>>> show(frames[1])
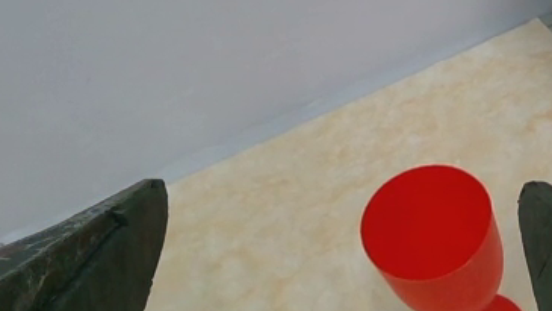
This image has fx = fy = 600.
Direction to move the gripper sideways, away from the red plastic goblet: left.
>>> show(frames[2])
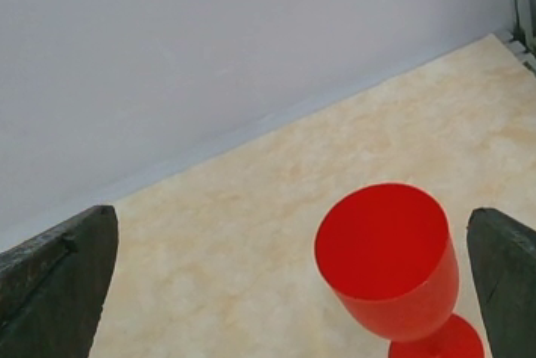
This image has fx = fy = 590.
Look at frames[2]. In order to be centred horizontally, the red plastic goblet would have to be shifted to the left.
